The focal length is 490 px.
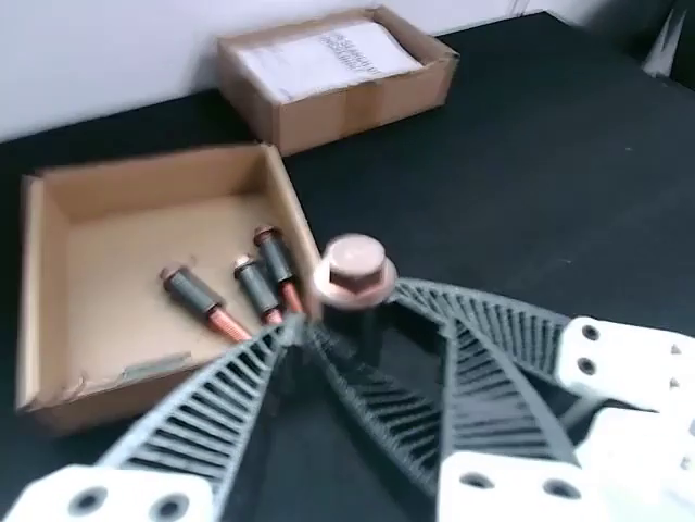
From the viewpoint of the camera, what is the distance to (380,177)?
1.220 ft

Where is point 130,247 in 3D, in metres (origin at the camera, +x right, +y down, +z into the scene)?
(-0.130, -0.004, 0.311)

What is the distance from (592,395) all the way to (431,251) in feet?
0.747

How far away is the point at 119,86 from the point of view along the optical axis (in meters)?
0.421

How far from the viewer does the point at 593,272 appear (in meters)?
0.352

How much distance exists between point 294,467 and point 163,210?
0.188 m

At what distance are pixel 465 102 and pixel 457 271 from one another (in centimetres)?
19.3

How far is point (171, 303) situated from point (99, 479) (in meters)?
0.229

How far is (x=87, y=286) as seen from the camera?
291 mm

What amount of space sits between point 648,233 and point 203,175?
13.42 inches

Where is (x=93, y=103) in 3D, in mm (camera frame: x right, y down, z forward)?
(-206, -126, 419)

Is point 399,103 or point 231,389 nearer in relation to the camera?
point 231,389

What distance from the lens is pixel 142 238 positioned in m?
0.316

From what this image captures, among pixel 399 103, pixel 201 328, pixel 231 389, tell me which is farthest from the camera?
pixel 399 103

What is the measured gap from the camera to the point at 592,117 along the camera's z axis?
46.8 centimetres

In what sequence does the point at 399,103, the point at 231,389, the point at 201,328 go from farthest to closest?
the point at 399,103 > the point at 201,328 > the point at 231,389

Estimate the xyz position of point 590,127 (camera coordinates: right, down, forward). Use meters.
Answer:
(0.233, -0.116, 0.457)

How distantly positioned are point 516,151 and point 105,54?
0.348 metres

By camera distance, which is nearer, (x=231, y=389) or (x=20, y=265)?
(x=231, y=389)

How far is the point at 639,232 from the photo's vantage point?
38.6 cm

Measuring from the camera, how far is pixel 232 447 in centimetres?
8.4

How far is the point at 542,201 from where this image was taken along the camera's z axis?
1.269 feet
